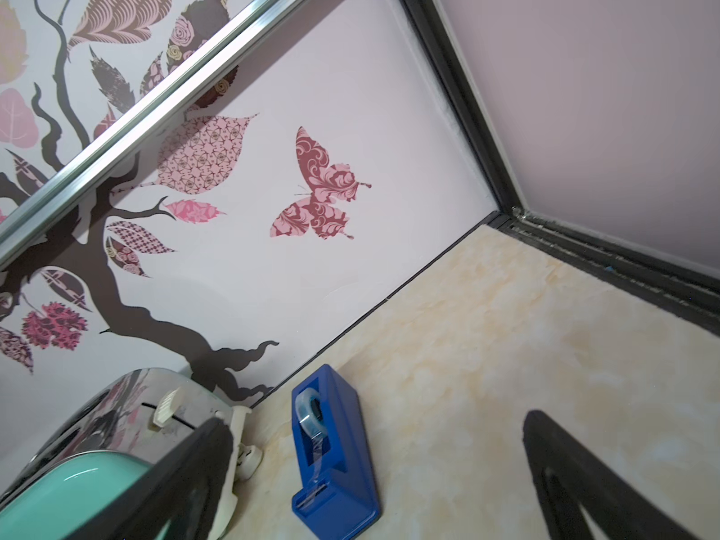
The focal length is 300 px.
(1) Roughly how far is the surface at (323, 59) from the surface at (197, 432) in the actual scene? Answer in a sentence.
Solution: The straight-line distance between the surface at (323, 59) and the surface at (197, 432) is 50.1 cm.
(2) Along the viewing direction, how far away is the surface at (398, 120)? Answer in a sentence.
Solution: Measured from the camera, the surface at (398, 120) is 50.4 cm away.
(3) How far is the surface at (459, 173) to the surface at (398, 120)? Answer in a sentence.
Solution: The vector from the surface at (459, 173) to the surface at (398, 120) has a length of 14.4 cm.
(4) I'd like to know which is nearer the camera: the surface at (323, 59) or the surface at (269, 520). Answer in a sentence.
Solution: In the depth comparison of the surface at (323, 59) and the surface at (269, 520), the closer one is the surface at (269, 520).
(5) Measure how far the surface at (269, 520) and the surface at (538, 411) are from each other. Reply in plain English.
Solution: Straight-line distance, the surface at (269, 520) to the surface at (538, 411): 40.4 cm.
